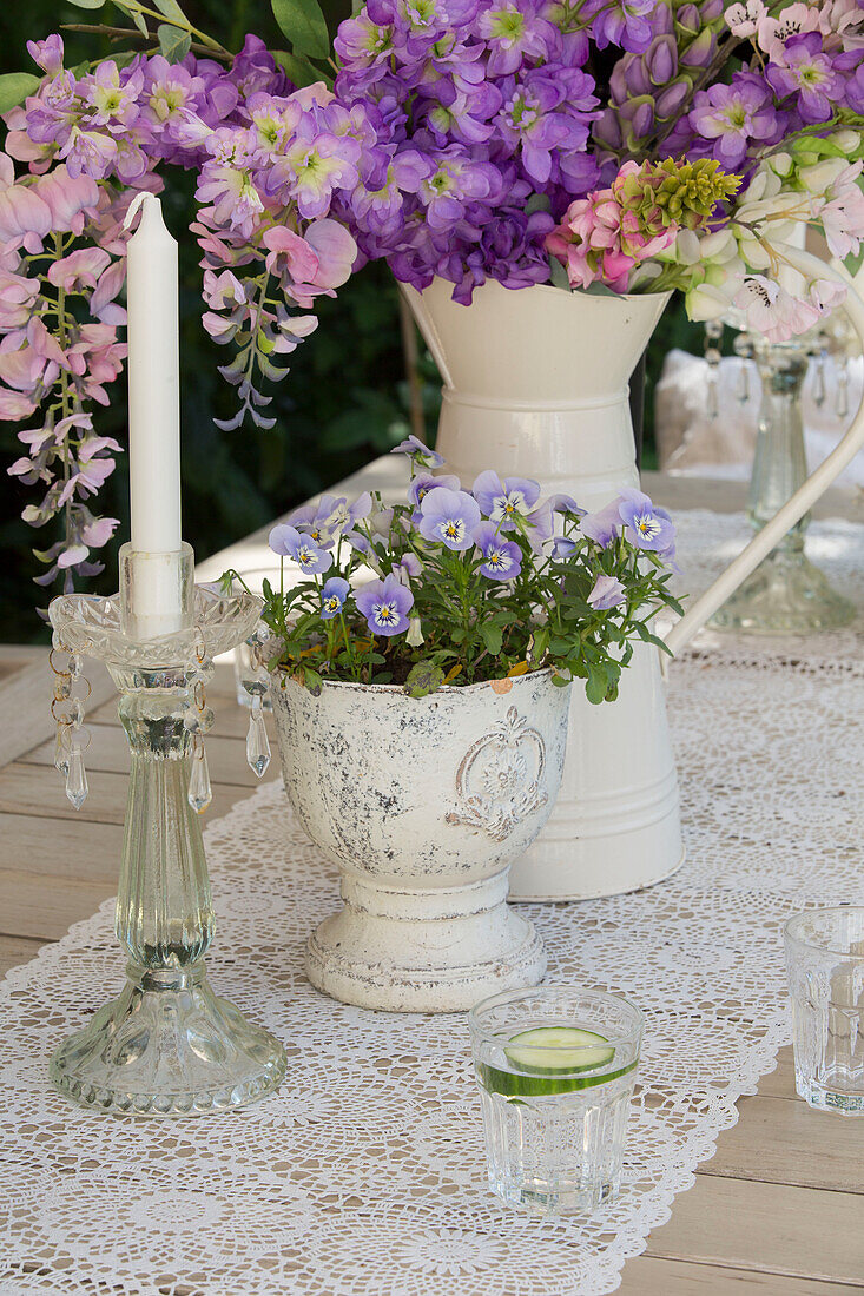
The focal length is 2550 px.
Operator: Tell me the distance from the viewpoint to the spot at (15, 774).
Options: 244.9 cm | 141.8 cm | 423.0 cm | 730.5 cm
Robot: 141.8 cm
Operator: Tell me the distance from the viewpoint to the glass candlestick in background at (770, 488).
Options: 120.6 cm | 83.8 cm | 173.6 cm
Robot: 173.6 cm
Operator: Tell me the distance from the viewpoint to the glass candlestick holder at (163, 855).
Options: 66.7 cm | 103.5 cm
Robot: 103.5 cm
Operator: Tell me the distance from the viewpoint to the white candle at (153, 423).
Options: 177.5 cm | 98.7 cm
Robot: 98.7 cm
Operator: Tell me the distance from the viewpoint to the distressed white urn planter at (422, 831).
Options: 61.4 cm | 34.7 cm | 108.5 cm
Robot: 108.5 cm
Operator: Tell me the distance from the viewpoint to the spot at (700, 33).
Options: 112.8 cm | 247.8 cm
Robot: 112.8 cm
